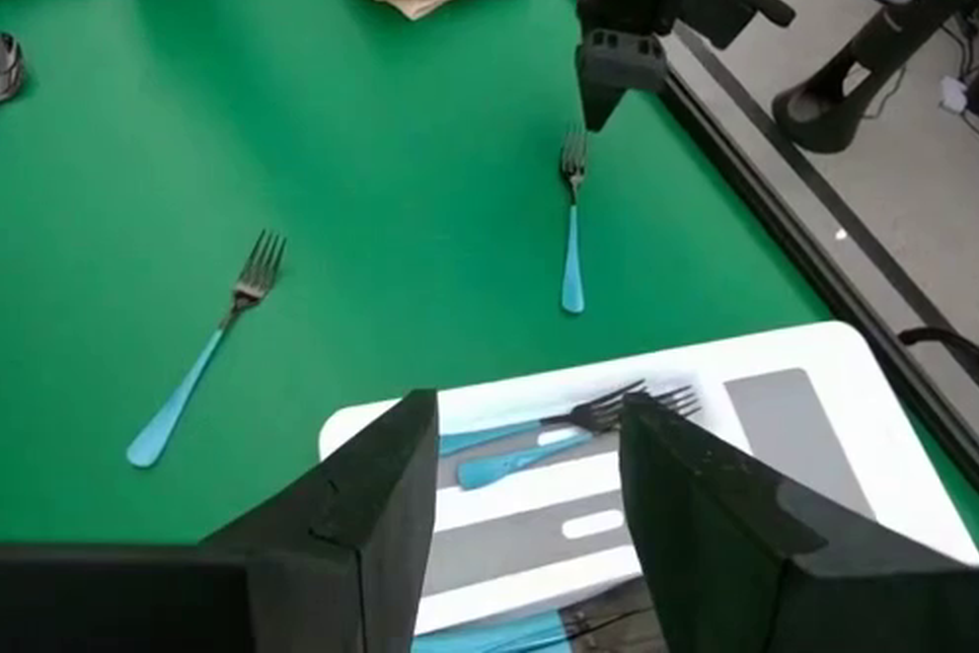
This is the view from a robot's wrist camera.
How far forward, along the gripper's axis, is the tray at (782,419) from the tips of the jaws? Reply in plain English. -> The tray at (782,419): 31.3 cm.
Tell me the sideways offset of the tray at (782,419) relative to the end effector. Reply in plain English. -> About 22.1 cm to the right, I think.
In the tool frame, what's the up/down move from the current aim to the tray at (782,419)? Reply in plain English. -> 19.0 cm down in the wrist view.
